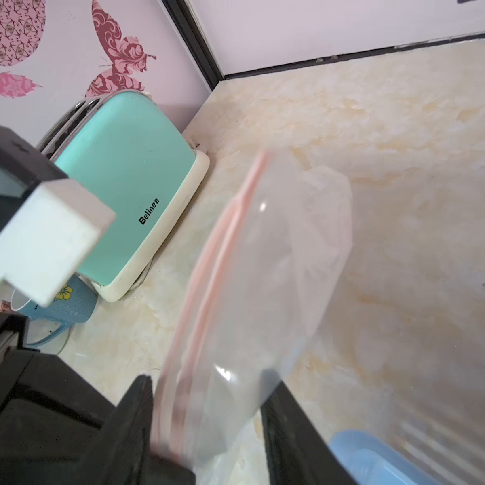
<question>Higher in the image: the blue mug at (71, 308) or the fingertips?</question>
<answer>the blue mug at (71, 308)</answer>
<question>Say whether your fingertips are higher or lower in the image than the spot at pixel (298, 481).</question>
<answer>higher</answer>
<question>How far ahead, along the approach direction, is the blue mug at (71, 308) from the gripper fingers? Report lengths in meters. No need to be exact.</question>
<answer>~0.26 m</answer>
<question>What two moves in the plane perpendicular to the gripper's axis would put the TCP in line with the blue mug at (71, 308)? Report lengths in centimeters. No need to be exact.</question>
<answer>21 cm to the left; 20 cm down</answer>
